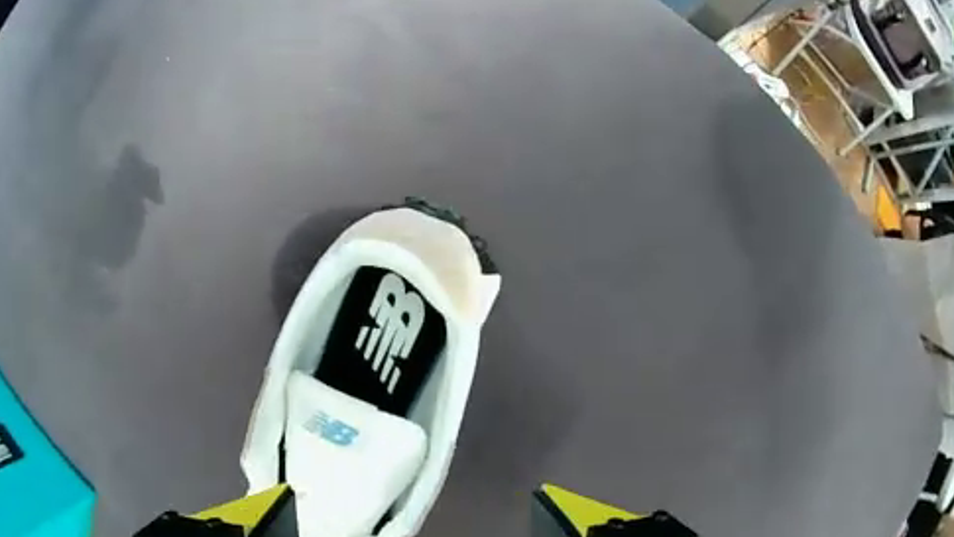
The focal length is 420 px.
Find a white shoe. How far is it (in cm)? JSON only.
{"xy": [357, 416], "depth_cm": 17.3}
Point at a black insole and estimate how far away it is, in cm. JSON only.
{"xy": [388, 337], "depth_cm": 21.9}
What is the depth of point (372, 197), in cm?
25.2
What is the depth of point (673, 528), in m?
0.06
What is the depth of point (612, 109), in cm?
23.2
